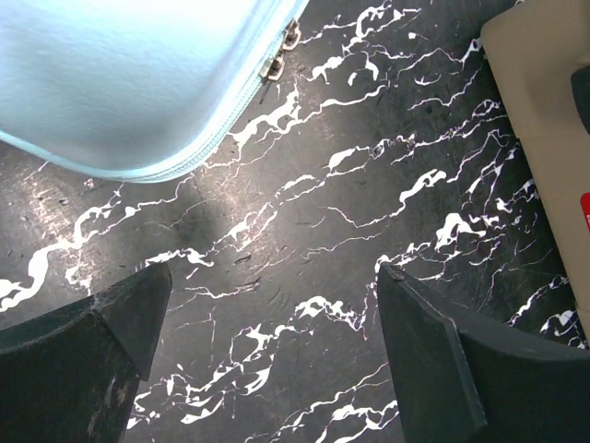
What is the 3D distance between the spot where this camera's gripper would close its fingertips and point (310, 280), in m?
0.187

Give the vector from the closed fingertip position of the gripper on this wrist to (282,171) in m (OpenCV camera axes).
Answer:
(-0.001, -0.059, 0.166)

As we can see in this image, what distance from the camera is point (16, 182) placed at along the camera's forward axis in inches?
10.18

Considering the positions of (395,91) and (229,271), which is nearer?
(229,271)

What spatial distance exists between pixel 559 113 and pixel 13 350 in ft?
1.229

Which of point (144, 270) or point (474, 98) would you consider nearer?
point (144, 270)

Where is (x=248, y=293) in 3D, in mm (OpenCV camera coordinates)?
(-37, 58, 317)

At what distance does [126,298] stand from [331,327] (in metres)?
0.257

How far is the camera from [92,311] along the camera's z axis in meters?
0.093

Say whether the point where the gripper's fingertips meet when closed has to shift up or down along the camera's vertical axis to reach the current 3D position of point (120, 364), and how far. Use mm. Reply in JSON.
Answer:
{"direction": "down", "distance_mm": 18}

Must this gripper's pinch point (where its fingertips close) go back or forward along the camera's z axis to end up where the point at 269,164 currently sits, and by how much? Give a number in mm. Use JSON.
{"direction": "forward", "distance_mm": 162}

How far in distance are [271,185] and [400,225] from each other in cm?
12.3

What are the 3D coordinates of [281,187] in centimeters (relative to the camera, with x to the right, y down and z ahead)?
(-1.1, -2.6, 31.6)

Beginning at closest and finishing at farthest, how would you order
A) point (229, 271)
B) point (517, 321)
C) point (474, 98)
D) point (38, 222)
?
point (38, 222) → point (229, 271) → point (474, 98) → point (517, 321)

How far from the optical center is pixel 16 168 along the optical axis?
0.258m

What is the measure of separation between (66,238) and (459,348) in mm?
270

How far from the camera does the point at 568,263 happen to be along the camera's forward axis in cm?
40.2

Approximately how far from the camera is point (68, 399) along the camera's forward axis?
0.080m

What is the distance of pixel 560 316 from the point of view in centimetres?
43.0

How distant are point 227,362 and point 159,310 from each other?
198 mm

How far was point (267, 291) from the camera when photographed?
0.322m

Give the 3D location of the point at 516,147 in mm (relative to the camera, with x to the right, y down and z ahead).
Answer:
(214, -72, 386)

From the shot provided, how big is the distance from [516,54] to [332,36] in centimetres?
15.0

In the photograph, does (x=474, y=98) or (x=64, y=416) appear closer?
(x=64, y=416)

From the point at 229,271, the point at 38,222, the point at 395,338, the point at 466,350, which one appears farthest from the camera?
the point at 229,271

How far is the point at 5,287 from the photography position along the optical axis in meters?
0.263

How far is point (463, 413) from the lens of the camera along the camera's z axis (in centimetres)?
7.7
